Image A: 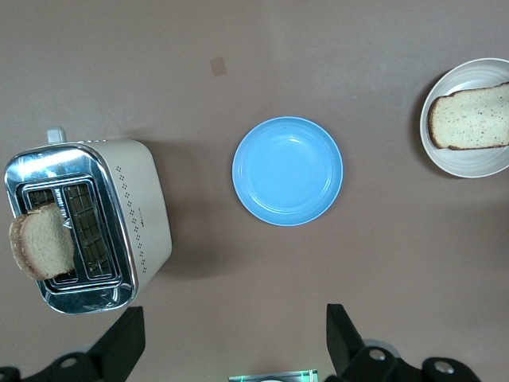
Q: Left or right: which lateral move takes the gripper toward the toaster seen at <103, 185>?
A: left
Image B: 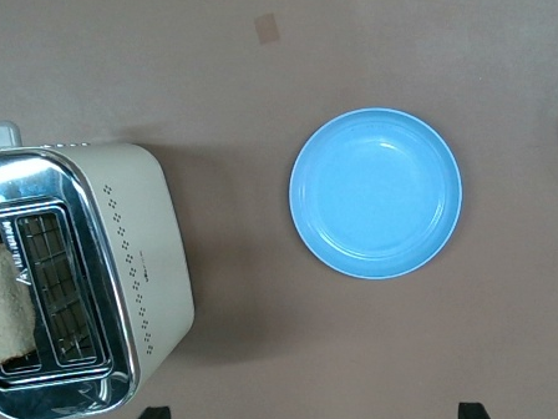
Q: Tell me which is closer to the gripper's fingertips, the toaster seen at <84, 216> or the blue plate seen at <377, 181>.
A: toaster
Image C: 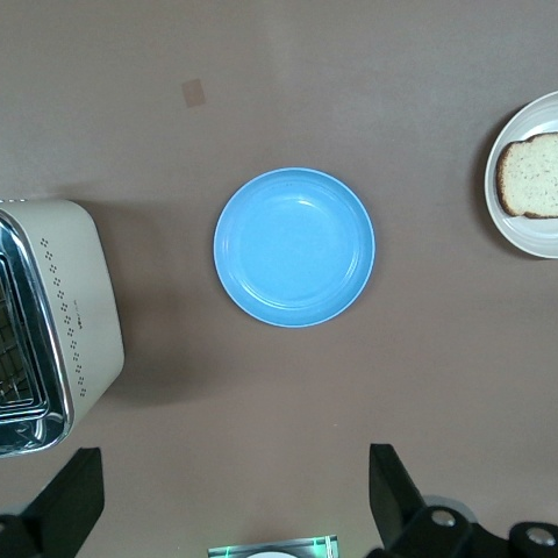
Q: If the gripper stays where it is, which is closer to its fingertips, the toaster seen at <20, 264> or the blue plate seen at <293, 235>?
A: toaster
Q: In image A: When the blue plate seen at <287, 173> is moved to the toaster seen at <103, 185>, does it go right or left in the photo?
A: left
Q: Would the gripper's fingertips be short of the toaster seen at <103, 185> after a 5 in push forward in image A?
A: Yes.
